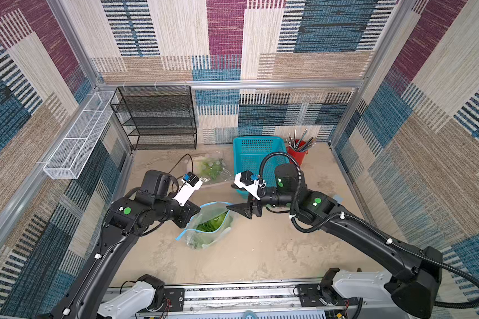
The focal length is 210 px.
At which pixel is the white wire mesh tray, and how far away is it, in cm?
(69, 160), 71.7 cm
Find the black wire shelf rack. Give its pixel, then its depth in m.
(149, 115), 1.109 m
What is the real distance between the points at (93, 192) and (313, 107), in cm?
112.6
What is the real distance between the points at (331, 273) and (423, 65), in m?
0.732
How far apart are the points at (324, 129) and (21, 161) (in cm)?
130.2
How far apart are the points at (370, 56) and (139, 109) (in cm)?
107.3
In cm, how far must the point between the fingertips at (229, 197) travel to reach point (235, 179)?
10.9
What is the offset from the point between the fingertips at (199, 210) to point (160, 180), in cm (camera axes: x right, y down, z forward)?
-7.6, -10.6, -16.6
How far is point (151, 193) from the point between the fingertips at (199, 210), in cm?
22.0
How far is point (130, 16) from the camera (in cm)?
75.5
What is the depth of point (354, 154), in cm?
107.8
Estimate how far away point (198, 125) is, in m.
1.162
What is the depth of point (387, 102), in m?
0.843
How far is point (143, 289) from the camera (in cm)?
61.5
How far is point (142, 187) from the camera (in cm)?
50.5
